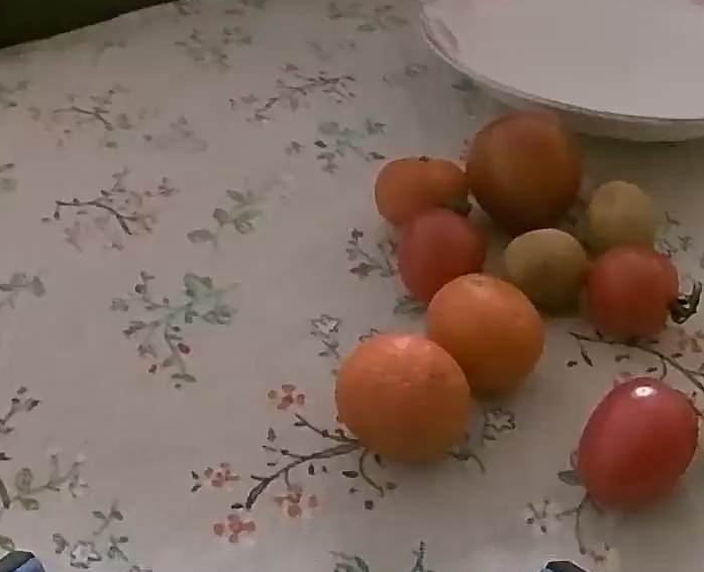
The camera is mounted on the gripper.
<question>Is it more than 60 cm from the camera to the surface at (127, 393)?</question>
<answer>Nope</answer>
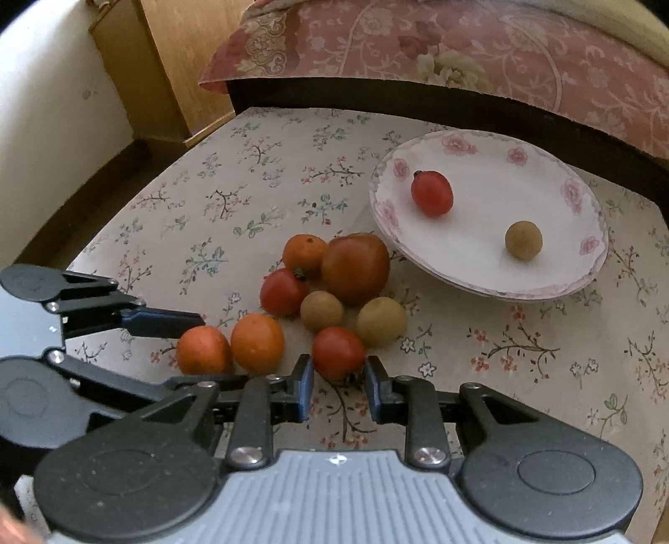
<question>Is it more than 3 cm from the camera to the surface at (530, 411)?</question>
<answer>Yep</answer>
